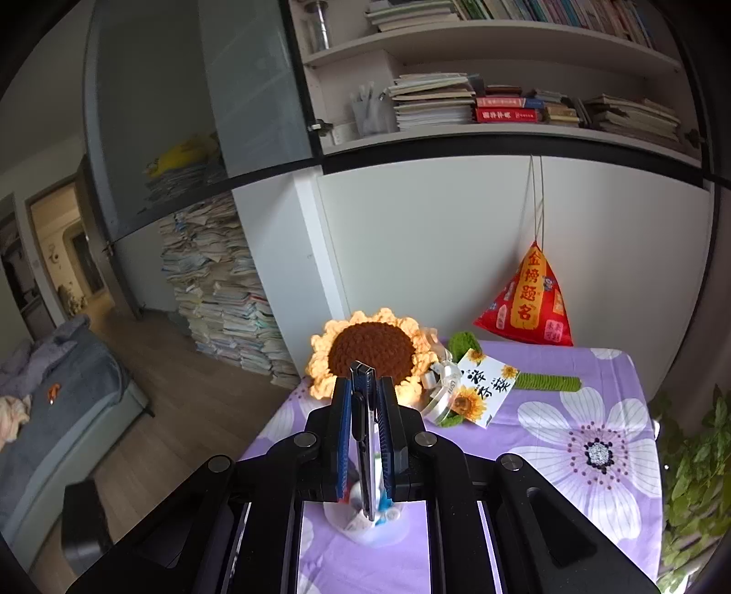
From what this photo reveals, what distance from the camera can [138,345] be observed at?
188.6cm

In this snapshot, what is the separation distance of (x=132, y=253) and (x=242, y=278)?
2128 mm

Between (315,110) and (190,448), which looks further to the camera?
(190,448)

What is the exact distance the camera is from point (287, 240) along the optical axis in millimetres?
703

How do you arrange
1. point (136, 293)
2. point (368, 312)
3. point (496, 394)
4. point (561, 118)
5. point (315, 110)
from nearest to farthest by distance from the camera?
point (496, 394) < point (561, 118) < point (315, 110) < point (368, 312) < point (136, 293)

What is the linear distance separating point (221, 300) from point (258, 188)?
691 mm

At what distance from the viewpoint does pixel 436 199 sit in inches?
22.09

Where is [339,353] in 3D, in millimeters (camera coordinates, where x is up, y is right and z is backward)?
(-61, -36, -418)

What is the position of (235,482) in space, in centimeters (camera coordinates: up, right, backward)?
(-4.8, -3.6, -6.3)

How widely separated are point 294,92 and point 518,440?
82.0 centimetres

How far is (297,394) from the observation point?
452 millimetres

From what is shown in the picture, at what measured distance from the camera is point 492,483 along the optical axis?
0.207 ft

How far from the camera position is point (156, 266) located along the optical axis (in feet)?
6.333

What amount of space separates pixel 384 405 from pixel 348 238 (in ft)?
2.121

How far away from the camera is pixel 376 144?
1.838ft

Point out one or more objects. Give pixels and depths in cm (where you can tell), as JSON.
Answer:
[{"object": "brown wood-plank floor", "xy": [183, 393], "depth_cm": 127.8}, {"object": "open doorway", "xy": [68, 256]}, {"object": "frosted glass cabinet door", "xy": [196, 110]}]

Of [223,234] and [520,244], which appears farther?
[223,234]

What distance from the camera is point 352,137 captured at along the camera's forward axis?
0.620 metres
